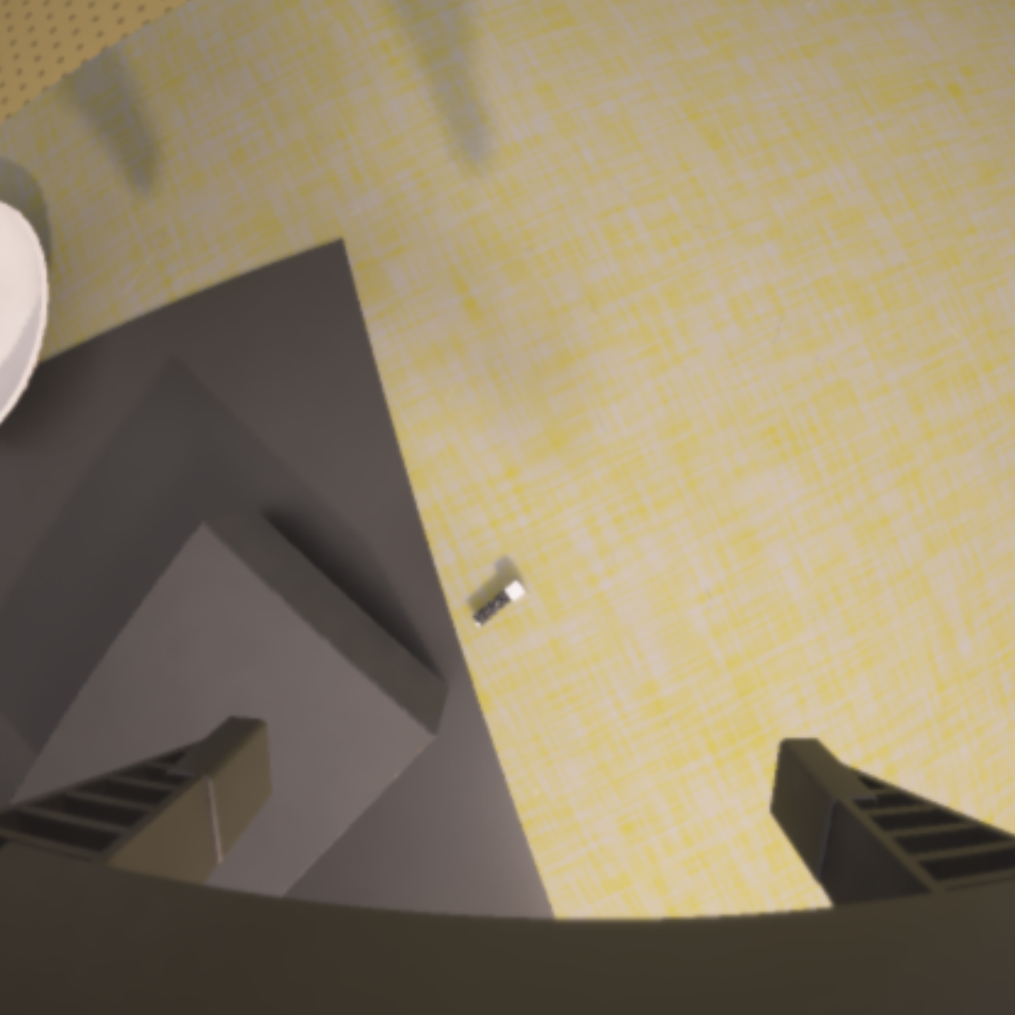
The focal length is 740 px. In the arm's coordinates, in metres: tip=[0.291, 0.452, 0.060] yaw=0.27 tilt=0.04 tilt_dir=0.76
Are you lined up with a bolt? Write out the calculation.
Bolt: pixel (501, 599)
Where the gripper would land: (514, 624)
Gap right in the picture ≈ -0.006 m
Gap up in the picture ≈ 0.012 m
Picture right, in the arm's axes = (cos(yaw), sin(yaw)) = (cos(0.27), sin(0.27)) = (0.964, 0.267)
Picture up, in the arm's axes = (-sin(yaw), cos(yaw)) = (-0.267, 0.964)
Move = gap right × picture right + gap up × picture up = -0.006 × (0.964, 0.267) + 0.012 × (-0.267, 0.964) = (-0.009, 0.010) m
Target = tip + move = (0.291, 0.452) + (-0.009, 0.010) = (0.282, 0.462) m
Length of the move = √((-0.009)² + 0.010²) = 0.013 m
Lined up (within 0.02 m)? 0.013 < 0.02, so yes
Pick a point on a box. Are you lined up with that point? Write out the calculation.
Box: pixel (266, 663)
Where the gripper would land: (514, 624)
Gap right in the picture ≈ -0.084 m
Gap up in the picture ≈ -0.005 m
Picture right, in the arm's axes = (cos(yaw), sin(yaw)) = (cos(0.27), sin(0.27)) = (0.964, 0.267)
Picture up, in the arm's axes = (-sin(yaw), cos(yaw)) = (-0.267, 0.964)
Move = gap right × picture right + gap up × picture up = -0.084 × (0.964, 0.267) + (-0.005) × (-0.267, 0.964) = (-0.080, -0.027) m
Target = tip + move = (0.291, 0.452) + (-0.080, -0.027) = (0.211, 0.425) m
Length of the move = √((-0.080)² + (-0.027)²) = 0.084 m
Lined up (within 0.02 m)? 0.084 ≥ 0.02, so no
